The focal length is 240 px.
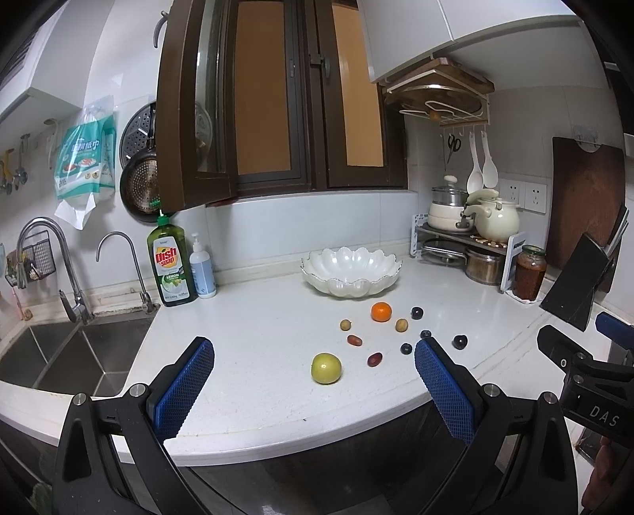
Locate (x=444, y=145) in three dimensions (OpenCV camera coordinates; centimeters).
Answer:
(48.5, -46.2, 73.2)

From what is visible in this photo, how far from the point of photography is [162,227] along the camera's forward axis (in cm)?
55.9

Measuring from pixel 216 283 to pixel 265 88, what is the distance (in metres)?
0.727

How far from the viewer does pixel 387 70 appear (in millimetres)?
563

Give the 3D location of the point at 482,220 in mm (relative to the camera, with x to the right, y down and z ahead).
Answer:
(508, -148, 599)

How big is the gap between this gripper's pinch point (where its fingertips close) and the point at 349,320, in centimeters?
40.5

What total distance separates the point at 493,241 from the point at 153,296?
1.060m

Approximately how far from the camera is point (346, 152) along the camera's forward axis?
32.26 inches

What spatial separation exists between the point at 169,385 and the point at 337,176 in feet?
2.786

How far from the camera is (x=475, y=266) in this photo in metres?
0.641

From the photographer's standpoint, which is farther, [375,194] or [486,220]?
[375,194]

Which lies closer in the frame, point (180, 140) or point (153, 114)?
point (180, 140)

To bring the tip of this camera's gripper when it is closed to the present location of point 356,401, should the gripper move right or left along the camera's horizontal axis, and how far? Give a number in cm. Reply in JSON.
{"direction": "right", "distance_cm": 6.1}

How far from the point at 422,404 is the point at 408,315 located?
0.229m

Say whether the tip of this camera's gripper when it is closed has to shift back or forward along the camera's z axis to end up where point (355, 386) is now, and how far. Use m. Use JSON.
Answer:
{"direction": "forward", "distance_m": 0.209}

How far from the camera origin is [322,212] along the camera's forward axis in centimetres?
78.0

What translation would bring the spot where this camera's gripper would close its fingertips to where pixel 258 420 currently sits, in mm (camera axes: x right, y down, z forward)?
(-76, 173, 153)

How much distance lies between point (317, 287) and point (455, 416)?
1.804 feet

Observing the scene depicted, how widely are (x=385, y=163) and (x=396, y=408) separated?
0.859m

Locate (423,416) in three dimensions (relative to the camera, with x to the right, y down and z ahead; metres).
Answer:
(0.190, 0.257, 0.339)

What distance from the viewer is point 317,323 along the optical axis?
20.30 inches

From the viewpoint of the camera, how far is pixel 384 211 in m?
0.852

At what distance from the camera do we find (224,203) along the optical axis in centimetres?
68.4

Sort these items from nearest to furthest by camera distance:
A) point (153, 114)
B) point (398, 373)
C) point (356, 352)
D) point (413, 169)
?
1. point (398, 373)
2. point (356, 352)
3. point (153, 114)
4. point (413, 169)

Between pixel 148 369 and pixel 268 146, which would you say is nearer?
pixel 148 369

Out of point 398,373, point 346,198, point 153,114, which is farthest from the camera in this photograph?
point 346,198

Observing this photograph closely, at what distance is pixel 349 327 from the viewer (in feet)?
1.584
